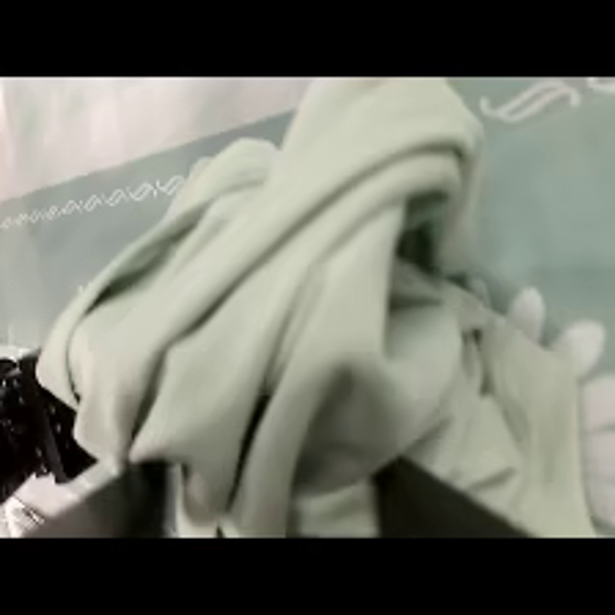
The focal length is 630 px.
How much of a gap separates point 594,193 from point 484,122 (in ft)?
0.15

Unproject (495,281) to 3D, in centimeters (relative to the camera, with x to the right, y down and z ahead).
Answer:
(8.0, -2.1, 22.1)

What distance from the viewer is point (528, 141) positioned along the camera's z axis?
0.20 m

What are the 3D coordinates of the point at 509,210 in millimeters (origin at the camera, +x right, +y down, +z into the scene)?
(82, -44, 213)

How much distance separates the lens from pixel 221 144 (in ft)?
1.07

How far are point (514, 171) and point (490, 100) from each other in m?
0.03

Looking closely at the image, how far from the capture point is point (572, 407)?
0.20 meters

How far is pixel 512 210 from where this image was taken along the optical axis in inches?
8.35

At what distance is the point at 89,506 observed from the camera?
14.7 cm

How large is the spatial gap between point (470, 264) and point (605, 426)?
6.9 centimetres

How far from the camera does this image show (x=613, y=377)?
19.6 centimetres

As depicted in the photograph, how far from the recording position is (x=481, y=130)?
8.40 inches

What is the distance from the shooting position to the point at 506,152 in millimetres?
210

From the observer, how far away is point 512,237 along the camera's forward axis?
21.4cm

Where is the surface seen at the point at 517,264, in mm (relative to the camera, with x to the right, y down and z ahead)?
(85, -26, 215)

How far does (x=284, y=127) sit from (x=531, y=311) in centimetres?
14.1

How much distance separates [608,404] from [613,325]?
25 mm
